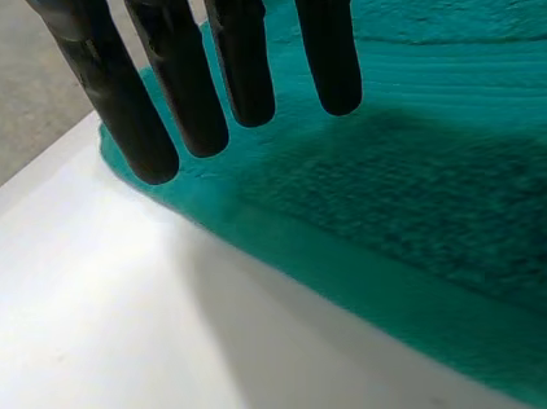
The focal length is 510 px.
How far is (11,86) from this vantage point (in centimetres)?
56.2

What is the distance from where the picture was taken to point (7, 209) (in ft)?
1.471

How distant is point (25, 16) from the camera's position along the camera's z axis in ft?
1.797

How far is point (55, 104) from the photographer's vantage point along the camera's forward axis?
1.909 feet

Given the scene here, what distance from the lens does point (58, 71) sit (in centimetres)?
57.4

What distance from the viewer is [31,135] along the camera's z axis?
0.584 m

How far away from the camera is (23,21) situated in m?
0.549

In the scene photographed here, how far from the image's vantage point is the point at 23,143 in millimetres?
583
